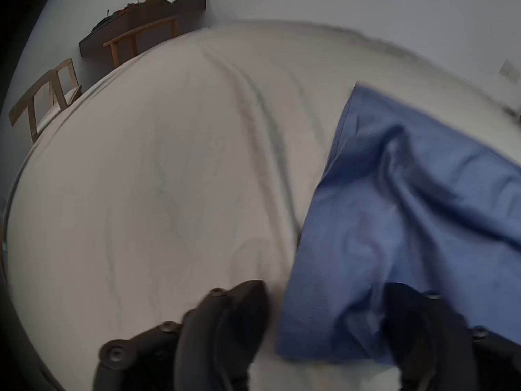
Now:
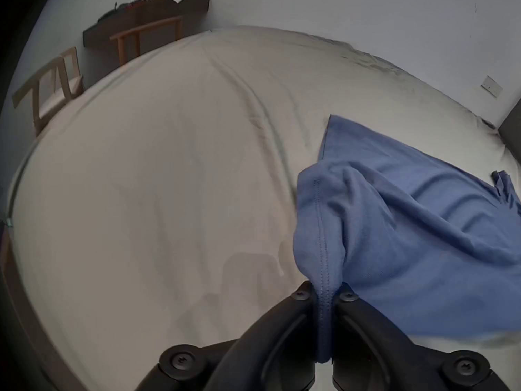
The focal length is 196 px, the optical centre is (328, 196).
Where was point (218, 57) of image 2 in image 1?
[209, 48]
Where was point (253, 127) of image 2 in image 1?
[241, 117]
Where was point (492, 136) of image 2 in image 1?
[516, 123]
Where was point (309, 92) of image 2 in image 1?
[318, 74]
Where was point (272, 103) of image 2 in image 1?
[269, 87]
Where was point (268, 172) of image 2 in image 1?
[258, 184]
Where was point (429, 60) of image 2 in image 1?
[444, 45]
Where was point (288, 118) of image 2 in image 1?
[291, 104]
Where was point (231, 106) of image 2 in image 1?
[215, 96]
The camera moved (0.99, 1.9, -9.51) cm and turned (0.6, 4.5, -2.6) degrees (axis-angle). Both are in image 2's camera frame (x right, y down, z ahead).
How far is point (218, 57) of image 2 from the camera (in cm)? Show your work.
In image 1: (209, 48)
Lens distortion: too large to triangulate
Depth by eye ≈ 43.7 cm
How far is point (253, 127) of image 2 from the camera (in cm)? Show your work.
In image 1: (241, 117)
Lens distortion: too large to triangulate
Depth by eye ≈ 28.1 cm
